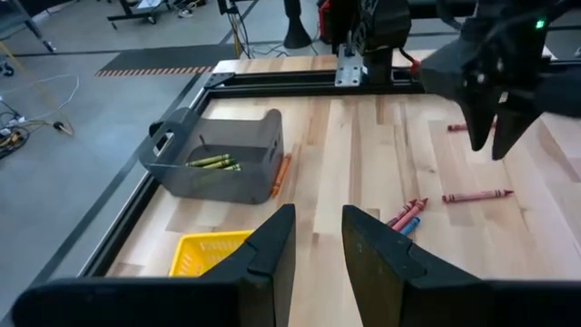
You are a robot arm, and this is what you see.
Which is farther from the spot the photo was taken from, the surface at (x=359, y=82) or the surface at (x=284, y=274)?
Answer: The surface at (x=359, y=82).
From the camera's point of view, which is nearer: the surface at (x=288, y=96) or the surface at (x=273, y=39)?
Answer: The surface at (x=288, y=96).
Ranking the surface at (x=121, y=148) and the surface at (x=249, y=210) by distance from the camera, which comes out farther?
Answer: The surface at (x=121, y=148).
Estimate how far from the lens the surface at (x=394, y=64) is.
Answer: 63.7 cm.
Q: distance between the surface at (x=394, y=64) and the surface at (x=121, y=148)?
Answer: 193.2 cm.
